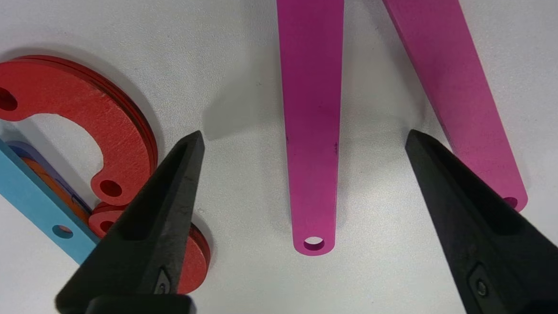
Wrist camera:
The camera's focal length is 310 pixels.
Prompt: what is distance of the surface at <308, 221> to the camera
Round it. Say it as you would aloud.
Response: Fourteen centimetres

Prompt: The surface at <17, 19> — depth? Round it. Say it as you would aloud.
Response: Eleven centimetres

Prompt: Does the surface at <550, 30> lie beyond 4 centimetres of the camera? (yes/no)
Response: Yes

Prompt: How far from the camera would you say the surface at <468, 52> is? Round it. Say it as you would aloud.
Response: Ten centimetres

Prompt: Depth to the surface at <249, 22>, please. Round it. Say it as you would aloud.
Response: Ten centimetres

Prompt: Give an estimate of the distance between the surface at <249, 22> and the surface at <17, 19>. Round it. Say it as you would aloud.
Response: Eight centimetres

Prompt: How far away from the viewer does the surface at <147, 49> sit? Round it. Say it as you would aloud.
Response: Eleven centimetres

